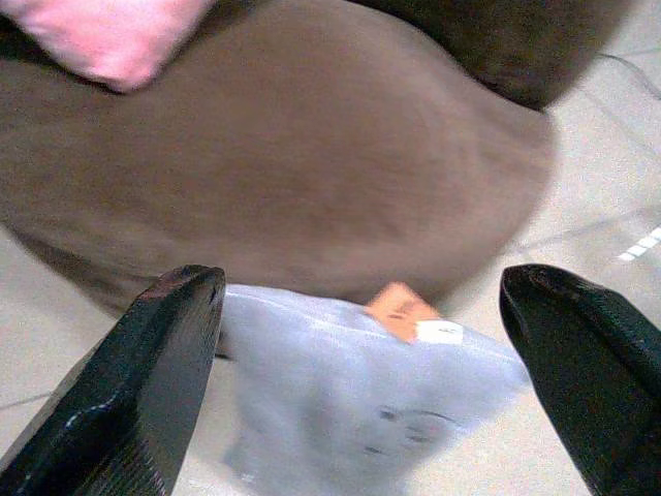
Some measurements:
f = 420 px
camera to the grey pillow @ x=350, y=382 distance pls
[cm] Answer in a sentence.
It's roughly 33.7 centimetres from the lens.
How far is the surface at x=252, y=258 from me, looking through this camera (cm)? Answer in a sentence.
I'd estimate 38.1 centimetres.
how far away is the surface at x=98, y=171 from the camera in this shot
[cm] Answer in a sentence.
The depth is 39.2 centimetres.
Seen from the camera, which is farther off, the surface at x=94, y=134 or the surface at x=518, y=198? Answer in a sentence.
The surface at x=518, y=198 is deeper.
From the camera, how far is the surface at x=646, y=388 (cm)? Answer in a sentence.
That's 6.0 centimetres.
